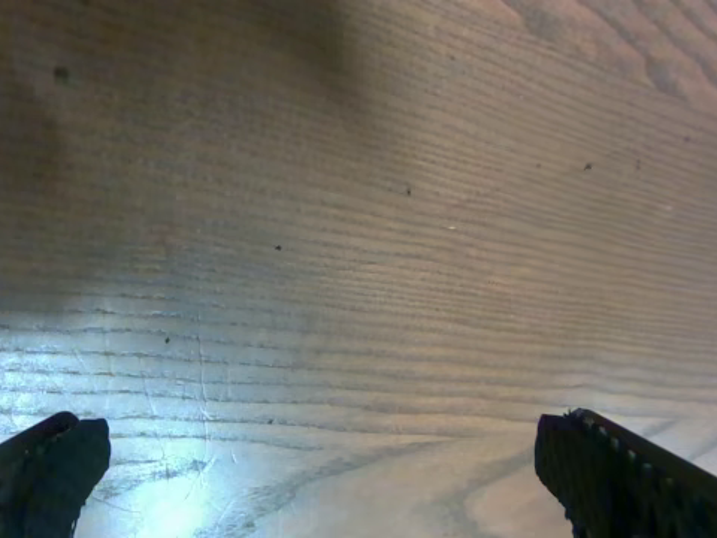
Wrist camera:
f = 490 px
> Tell me how far into the scene the surface at (197, 201) sits, measured from the camera. Report lengths in centimeters. Roughly is fine. Tell me briefly.
Approximately 15 centimetres.
> How far apart are the surface at (47, 106) and the surface at (460, 420) in real space, point to point? Report lengths in centimeters. Roughly is fine. Tell me briefly.
Around 21 centimetres.
> Estimate depth: the surface at (47, 106). Report lengths in centimeters. Roughly is fine. Tell me briefly.
Close to 13 centimetres.
